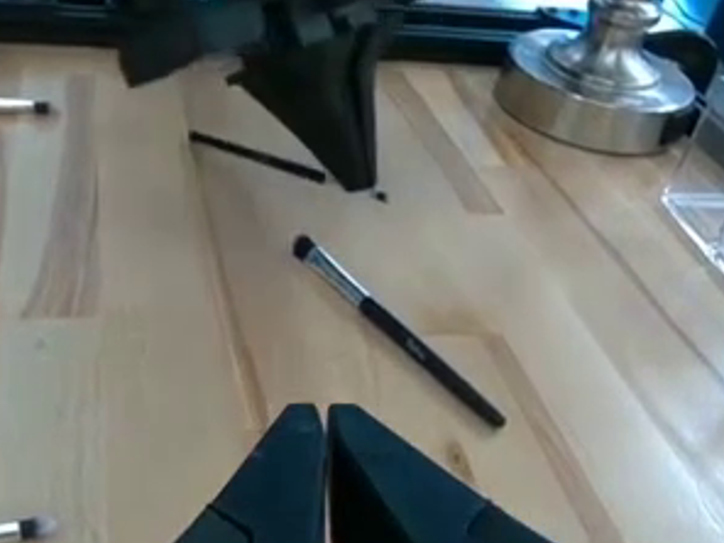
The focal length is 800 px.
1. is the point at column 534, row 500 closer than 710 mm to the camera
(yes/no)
yes
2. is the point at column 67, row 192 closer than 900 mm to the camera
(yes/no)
yes
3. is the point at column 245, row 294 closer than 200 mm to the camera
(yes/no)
no
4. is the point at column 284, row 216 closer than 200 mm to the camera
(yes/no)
no
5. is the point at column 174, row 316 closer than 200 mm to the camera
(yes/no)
no
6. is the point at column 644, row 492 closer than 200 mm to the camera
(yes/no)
no
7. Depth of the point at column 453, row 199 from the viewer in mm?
457 mm
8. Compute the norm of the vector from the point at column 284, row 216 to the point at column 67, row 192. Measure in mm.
111 mm
